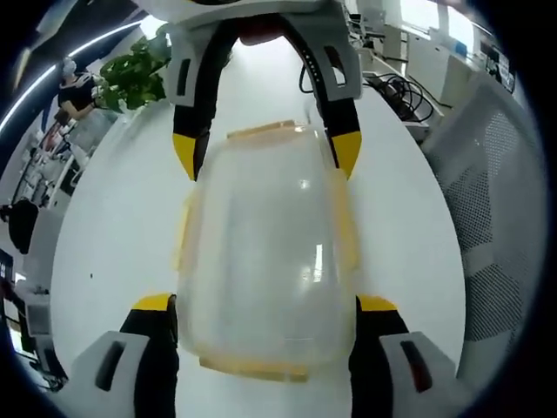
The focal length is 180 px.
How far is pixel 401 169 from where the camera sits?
181 mm

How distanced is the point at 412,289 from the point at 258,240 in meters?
0.171

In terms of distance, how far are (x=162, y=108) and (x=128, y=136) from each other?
163 mm

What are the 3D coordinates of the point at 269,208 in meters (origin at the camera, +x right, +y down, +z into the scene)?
(-0.006, -0.002, 0.215)

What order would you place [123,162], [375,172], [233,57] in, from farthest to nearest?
1. [233,57]
2. [123,162]
3. [375,172]

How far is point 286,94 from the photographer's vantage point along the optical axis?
301 mm

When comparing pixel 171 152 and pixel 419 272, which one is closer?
pixel 419 272

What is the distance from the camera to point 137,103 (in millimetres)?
400

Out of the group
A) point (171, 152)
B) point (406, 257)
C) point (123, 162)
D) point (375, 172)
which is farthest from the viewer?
point (123, 162)

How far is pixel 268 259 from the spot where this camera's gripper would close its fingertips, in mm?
66

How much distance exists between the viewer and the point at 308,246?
187 millimetres

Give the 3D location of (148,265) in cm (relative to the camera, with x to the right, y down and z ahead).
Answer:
(-17.2, 7.5, 20.2)

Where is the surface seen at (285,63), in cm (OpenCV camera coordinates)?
(3.1, -41.2, 39.5)

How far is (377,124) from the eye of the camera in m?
0.221

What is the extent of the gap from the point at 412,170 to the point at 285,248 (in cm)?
18.3

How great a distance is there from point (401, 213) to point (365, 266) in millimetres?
71

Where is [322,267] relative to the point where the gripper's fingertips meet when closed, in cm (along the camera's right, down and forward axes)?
(5.1, 0.7, 5.0)

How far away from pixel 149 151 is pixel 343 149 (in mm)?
413

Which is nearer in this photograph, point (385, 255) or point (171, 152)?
point (385, 255)

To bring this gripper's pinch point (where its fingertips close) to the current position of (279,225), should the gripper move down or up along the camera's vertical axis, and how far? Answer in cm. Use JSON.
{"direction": "up", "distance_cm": 3.4}

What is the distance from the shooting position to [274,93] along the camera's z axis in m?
0.312

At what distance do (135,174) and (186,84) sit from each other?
0.336 m

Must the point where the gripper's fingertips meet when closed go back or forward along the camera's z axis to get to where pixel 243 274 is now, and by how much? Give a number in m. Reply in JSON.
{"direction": "forward", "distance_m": 0.064}

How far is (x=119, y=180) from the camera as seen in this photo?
0.330m

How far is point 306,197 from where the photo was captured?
8.31 inches

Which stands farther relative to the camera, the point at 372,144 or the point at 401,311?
the point at 372,144

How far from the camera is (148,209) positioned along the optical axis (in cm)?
24.9
